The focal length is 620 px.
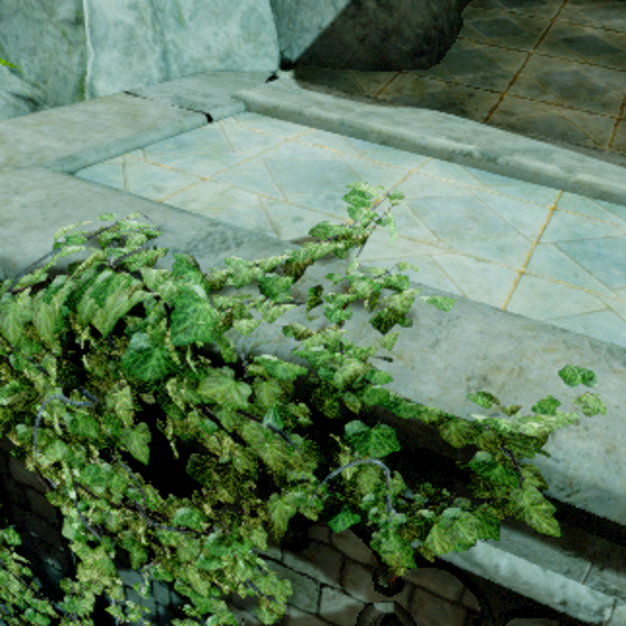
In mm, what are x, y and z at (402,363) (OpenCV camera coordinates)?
(338, 183, 2264)

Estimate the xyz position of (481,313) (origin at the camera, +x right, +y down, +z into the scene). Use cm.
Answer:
(73, 0, 259)

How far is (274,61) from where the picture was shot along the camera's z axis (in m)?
5.87

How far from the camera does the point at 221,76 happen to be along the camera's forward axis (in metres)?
5.62

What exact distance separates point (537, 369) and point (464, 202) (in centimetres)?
176

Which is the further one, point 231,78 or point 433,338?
point 231,78

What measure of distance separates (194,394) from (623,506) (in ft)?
4.98

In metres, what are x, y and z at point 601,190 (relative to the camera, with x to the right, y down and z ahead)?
(1.95, -0.82, 3.97)

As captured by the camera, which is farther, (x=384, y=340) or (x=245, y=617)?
(x=245, y=617)

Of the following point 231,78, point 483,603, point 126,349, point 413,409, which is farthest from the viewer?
point 231,78

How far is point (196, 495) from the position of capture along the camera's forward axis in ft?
10.2

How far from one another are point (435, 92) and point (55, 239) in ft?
12.5

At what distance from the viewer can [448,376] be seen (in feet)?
7.26

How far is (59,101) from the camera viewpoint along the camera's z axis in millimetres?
5126

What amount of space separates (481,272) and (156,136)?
2417 millimetres

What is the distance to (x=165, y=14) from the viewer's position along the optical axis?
528 centimetres

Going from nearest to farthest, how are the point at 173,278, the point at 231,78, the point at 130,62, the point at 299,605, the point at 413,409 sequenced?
the point at 413,409, the point at 173,278, the point at 299,605, the point at 130,62, the point at 231,78

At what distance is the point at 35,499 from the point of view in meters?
4.58

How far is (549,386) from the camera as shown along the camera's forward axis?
2194mm

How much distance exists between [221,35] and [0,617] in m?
5.20

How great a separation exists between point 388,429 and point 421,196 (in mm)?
2060

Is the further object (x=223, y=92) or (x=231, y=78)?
(x=231, y=78)

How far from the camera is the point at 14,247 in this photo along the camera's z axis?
2799 millimetres
